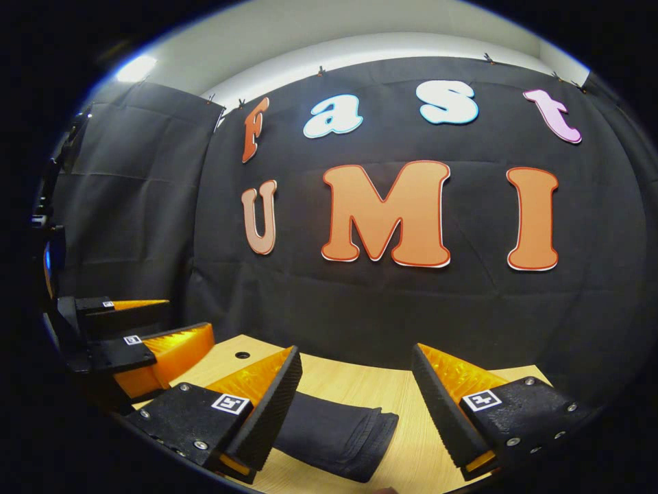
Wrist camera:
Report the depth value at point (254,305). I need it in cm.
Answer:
It's 86.4 centimeters away.
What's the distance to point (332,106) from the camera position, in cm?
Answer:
68.9 centimeters, roughly.
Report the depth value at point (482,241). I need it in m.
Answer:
Point (482,241) sits about 0.449 meters away.
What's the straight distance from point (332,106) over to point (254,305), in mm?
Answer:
Somewhere around 960 millimeters.
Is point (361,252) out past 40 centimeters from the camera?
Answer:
yep
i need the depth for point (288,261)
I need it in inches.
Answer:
Looks like 29.9 inches.
